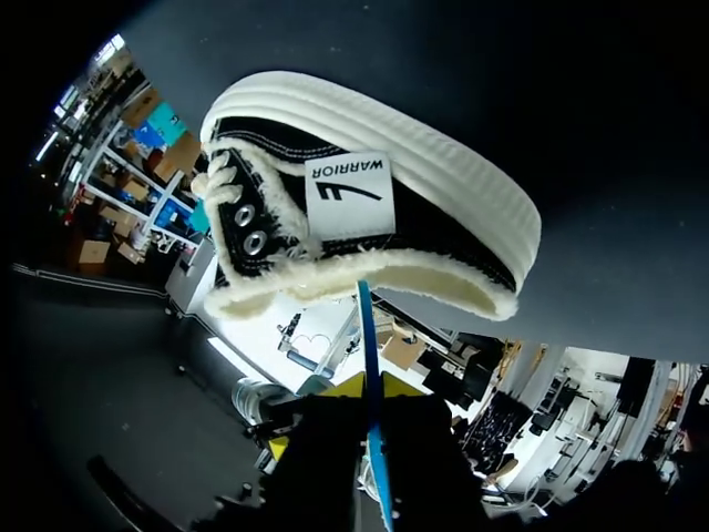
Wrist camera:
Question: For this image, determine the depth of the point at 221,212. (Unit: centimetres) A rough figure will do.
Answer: I'd say 10 centimetres.

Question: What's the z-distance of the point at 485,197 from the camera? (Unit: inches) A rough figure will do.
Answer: Its depth is about 3 inches.

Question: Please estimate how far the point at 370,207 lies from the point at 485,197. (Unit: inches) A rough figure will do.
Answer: Estimated: 2 inches.

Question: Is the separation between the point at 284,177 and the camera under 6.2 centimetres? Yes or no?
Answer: no

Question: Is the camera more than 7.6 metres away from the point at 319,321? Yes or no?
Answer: no

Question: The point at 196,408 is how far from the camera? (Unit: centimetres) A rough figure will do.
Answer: I'd say 246 centimetres.

